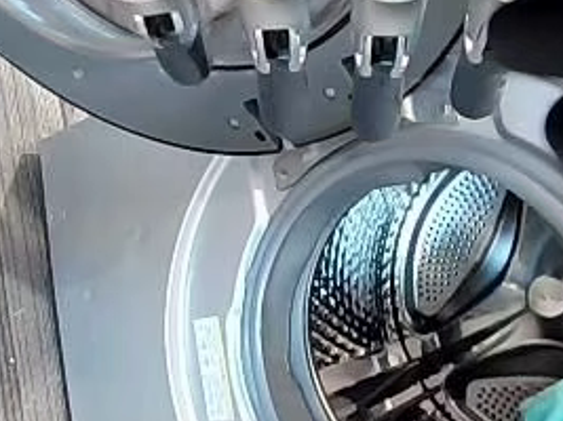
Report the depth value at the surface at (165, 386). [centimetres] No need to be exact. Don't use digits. sixty centimetres
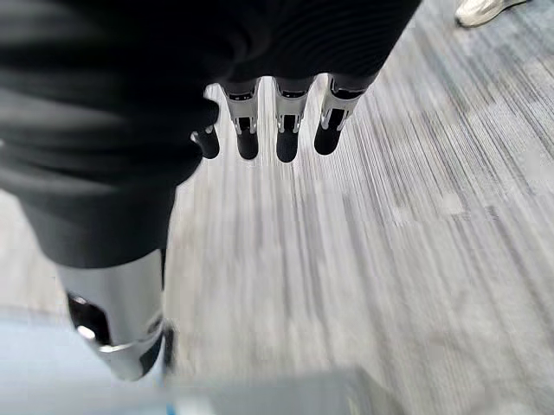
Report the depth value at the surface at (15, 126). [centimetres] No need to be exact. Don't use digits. four centimetres
